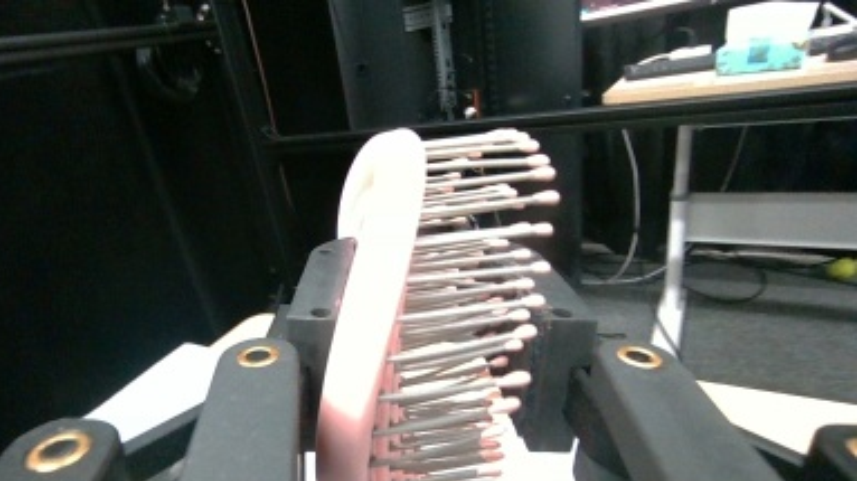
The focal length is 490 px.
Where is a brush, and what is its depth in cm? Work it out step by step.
Pixel: (439, 300)
Endpoints: (336, 324), (524, 343)
Size in pixels = √((524 - 336)² + (343 - 324)²) = 189 px
Physical size ≈ 3.2 cm
Depth = focal length · physical size / size in pixels = 490 · 3.2 / 189 = 8.3 cm
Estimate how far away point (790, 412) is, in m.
0.32
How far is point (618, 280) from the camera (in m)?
1.73
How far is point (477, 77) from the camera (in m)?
1.82
